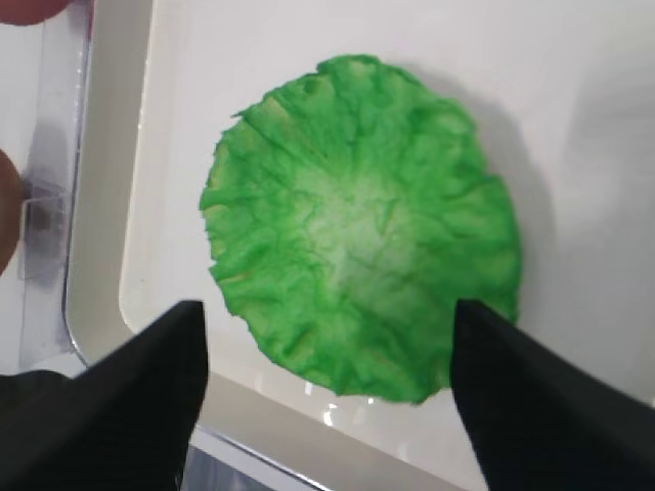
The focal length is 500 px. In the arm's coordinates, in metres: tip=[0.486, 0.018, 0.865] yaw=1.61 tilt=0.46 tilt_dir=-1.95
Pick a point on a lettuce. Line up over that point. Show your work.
Lettuce: pixel (358, 215)
Going straight down, the gripper lands at: (391, 278)
Offset right in the image ≈ -0.013 m
Offset up in the image ≈ 0.020 m
Image right, in the arm's axes = (cos(yaw), sin(yaw)) = (cos(1.61), sin(1.61)) = (-0.039, 0.999)
Image up, in the arm's axes = (-sin(yaw), cos(yaw)) = (-0.999, -0.039)
Move = offset right × image right + offset up × image up = -0.013 × (-0.039, 0.999) + 0.020 × (-0.999, -0.039) = (-0.019, -0.014) m
Goal = tip + move = (0.486, 0.018) + (-0.019, -0.014) = (0.467, 0.004) m
Distance to move = √((-0.019)² + (-0.014)²) = 0.024 m
Lined up before the move (within 0.02 m)? 0.024 ≥ 0.02, so no
